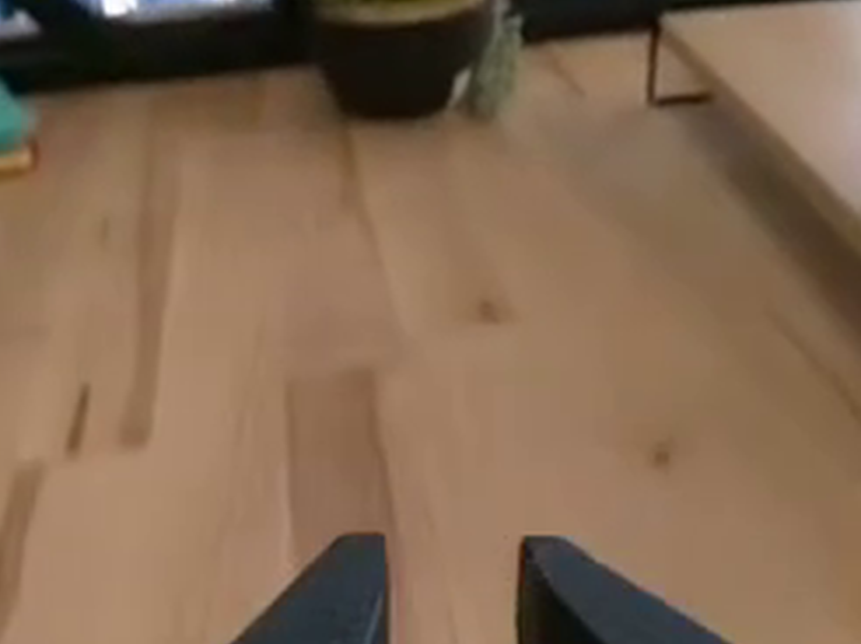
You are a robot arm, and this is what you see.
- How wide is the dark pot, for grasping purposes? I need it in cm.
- About 5.8 centimetres.
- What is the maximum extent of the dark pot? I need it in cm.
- About 8.3 centimetres.
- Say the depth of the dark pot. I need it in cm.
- About 57.1 centimetres.
